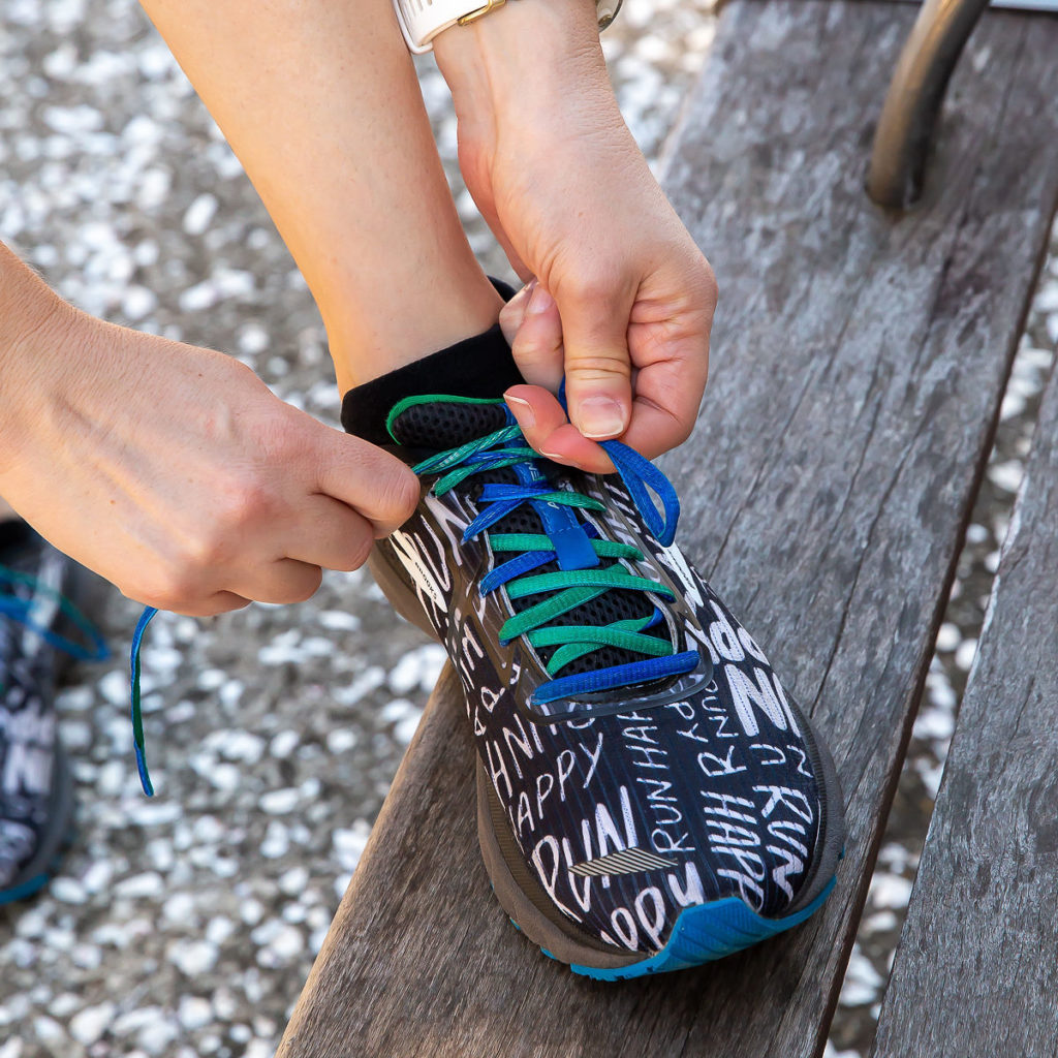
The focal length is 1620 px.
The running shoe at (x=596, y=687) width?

The running shoe at (x=596, y=687) measures 94 mm across.

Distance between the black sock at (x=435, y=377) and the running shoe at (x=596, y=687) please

Straight-line distance, the black sock at (x=435, y=377) to the running shoe at (x=596, y=687): 126 mm.

